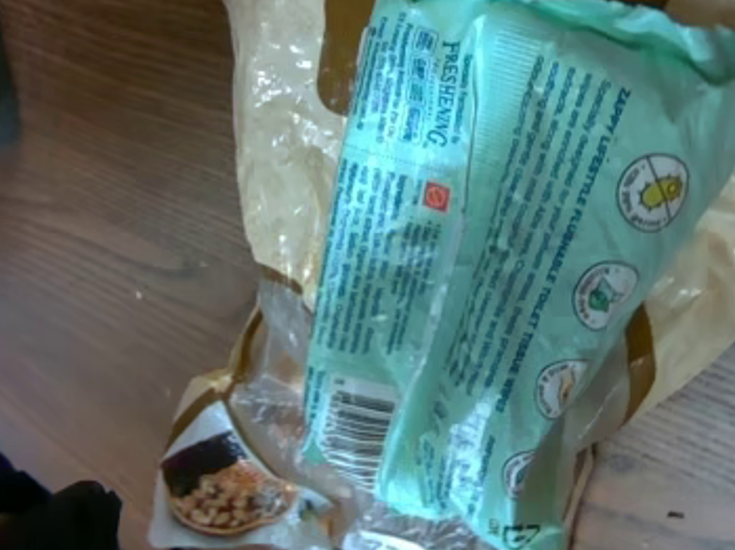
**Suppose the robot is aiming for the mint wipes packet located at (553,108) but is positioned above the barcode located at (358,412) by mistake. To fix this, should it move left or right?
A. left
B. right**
B

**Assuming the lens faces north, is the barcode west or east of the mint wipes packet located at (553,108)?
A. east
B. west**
B

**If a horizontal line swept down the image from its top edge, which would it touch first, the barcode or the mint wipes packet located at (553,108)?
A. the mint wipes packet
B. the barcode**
A

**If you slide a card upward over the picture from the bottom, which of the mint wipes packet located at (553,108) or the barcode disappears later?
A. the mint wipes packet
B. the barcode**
A

